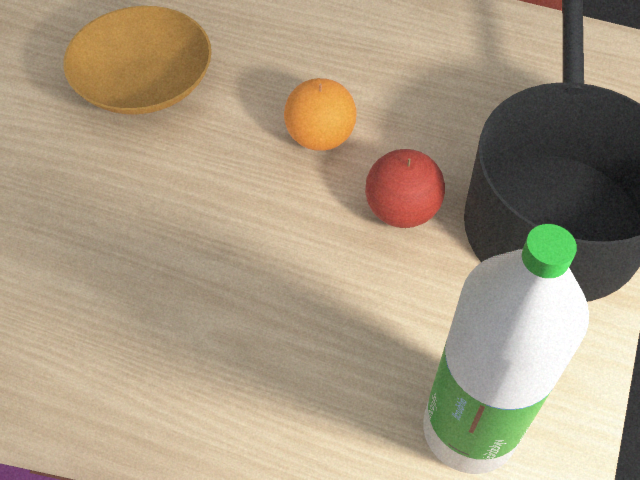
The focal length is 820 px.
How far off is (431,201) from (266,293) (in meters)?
0.193

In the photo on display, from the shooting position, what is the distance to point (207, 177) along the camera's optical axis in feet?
3.008

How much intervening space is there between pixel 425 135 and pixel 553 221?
0.588ft

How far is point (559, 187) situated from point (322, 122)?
0.273 m

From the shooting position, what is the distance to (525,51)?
103.0 centimetres

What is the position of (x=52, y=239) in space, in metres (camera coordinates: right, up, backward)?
(-0.285, 0.001, -0.870)

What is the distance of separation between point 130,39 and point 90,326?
1.291 ft

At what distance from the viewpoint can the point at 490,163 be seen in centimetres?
90.5

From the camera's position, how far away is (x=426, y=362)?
2.603 feet

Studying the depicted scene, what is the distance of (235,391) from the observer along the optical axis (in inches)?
30.55

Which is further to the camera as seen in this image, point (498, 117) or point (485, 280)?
point (498, 117)

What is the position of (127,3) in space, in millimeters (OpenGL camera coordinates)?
(-254, 312, -1075)

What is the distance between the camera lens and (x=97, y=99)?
958mm

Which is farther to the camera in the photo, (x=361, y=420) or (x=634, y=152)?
(x=634, y=152)

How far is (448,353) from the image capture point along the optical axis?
61.6cm

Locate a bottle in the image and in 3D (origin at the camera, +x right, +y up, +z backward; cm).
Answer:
(505, 351), at (12.3, -7.4, -53.9)

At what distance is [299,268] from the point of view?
85.2 cm

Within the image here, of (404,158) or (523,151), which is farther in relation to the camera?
(523,151)
